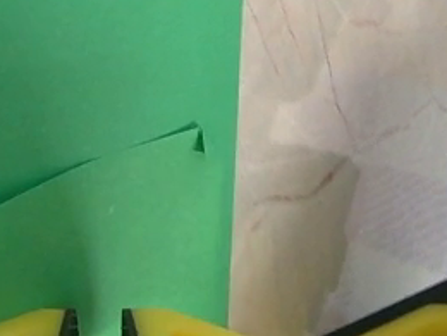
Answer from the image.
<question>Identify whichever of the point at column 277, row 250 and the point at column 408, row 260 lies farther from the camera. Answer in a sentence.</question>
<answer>The point at column 408, row 260 is farther.</answer>
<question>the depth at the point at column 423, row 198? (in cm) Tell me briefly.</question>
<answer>Approximately 18.2 cm.</answer>
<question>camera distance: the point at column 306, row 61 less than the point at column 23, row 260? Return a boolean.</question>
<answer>false</answer>
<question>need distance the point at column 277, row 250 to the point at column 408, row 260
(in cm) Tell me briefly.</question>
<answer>Close to 6.1 cm.</answer>
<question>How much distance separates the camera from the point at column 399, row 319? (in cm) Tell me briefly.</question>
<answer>14.8 cm or so.</answer>
